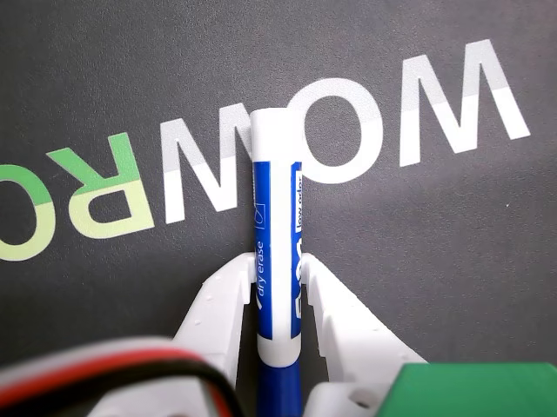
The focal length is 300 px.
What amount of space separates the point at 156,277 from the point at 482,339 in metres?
0.18

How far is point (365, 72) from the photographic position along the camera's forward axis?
0.15 meters

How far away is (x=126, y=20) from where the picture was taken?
0.482 feet

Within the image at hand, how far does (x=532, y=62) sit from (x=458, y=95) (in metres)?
0.04

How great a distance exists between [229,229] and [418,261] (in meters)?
0.10

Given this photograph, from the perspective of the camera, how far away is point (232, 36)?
0.15 m

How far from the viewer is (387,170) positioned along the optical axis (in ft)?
0.51

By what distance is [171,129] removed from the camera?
153 mm

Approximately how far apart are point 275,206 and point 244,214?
3.1 cm

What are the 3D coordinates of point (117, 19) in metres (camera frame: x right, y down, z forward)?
(-0.078, -0.094, 0.147)

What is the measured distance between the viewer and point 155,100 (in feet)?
0.50

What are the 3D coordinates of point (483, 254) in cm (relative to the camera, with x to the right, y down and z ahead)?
(10.9, 2.2, 15.9)

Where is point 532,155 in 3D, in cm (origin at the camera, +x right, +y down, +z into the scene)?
(13.0, -2.9, 15.3)

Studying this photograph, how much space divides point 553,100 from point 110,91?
22.3 cm

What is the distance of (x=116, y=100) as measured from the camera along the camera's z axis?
0.15m

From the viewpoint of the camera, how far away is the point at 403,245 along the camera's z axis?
15.9 centimetres

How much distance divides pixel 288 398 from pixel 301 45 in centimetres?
17.2

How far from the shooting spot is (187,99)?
5.95 inches
